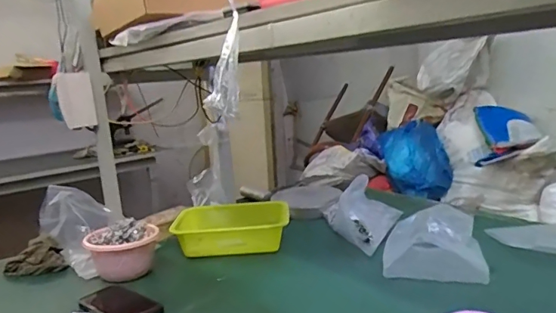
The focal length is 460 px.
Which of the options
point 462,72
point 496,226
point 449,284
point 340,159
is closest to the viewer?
point 449,284

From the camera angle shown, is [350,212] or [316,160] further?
[316,160]

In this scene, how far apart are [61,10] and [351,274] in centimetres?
91.8

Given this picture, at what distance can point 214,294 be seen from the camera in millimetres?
859

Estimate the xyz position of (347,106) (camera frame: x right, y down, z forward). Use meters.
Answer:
(0.406, -0.292, 2.679)

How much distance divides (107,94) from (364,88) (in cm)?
177.2

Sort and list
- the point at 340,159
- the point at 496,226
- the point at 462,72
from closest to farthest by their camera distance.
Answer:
the point at 496,226
the point at 462,72
the point at 340,159

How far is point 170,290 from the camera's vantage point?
886 millimetres

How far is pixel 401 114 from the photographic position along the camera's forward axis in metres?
2.210

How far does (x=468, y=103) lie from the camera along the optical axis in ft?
6.728

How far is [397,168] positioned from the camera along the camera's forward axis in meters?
1.903

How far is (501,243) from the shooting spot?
957 mm

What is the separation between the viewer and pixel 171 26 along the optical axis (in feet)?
2.702

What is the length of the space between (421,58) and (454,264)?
163.1 centimetres

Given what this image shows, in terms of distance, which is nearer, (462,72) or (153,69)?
(153,69)

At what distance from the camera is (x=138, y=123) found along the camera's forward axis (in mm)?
2653

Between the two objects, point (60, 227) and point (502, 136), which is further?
point (502, 136)

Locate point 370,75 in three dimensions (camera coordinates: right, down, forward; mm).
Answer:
(515, -452, 2570)

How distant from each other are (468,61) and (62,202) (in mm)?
1562

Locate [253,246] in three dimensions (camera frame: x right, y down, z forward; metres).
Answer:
(-0.055, 0.202, 1.033)

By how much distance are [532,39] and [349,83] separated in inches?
38.98

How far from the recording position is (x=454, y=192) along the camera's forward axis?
1.894m

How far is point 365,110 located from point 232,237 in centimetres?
144.0
